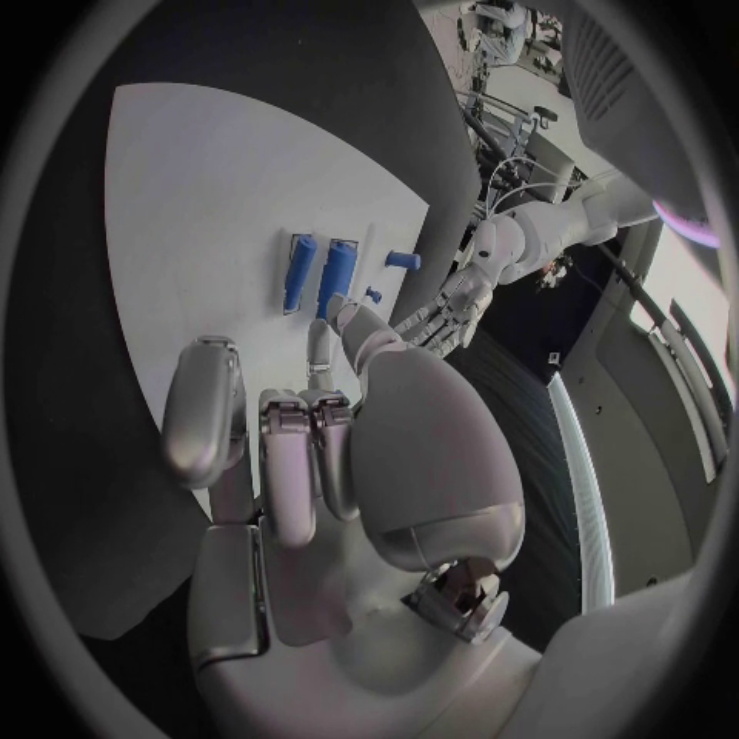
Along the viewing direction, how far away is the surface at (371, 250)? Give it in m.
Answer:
0.227 metres
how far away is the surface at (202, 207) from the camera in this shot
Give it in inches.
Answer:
3.1 inches
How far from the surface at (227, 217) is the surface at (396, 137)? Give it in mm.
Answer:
188 millimetres
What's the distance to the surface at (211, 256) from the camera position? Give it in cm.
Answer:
9.8 centimetres
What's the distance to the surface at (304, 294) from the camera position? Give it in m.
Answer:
0.184 metres
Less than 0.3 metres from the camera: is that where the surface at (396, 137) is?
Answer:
yes
